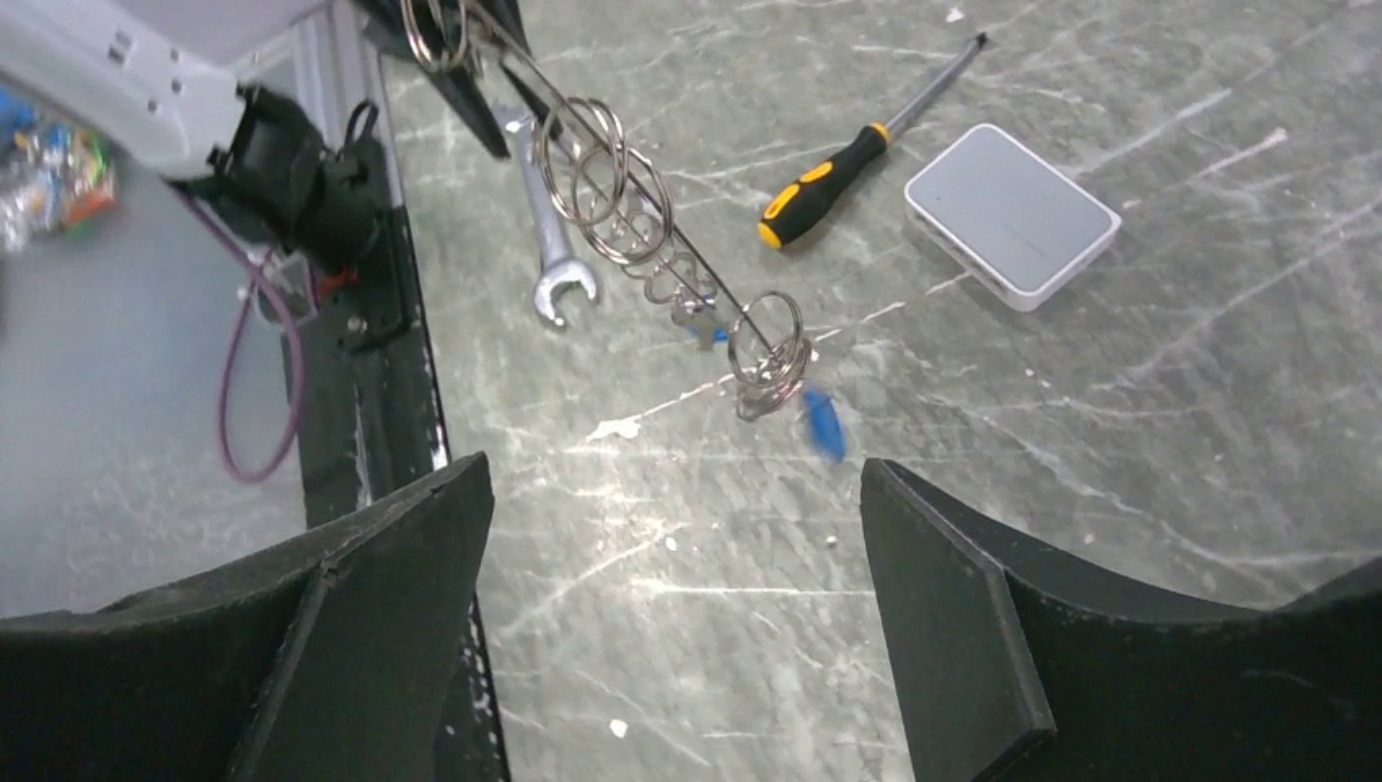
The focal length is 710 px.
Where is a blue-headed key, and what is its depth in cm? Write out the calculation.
Position in the image: (822, 422)
Edge pixels: (809, 385), (835, 464)
Apparent size = √((835 − 809)² + (464 − 385)²) = 83 px
Real size ≈ 5.0 cm
Distance from the camera = focal length × real size ÷ apparent size = 710 × 5.0 ÷ 83 = 42.8 cm
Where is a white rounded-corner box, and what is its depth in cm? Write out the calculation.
Position in the image: (1014, 220)
Edge pixels: (939, 155), (1076, 271)
Apparent size = √((1076 − 939)² + (271 − 155)²) = 180 px
Real size ≈ 10.6 cm
Distance from the camera = focal length × real size ÷ apparent size = 710 × 10.6 ÷ 180 = 41.8 cm
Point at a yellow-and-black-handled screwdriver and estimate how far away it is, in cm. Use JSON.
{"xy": [804, 202], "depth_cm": 43.8}
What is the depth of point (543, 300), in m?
0.500
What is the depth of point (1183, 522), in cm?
35.0
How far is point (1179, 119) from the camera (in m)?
0.411
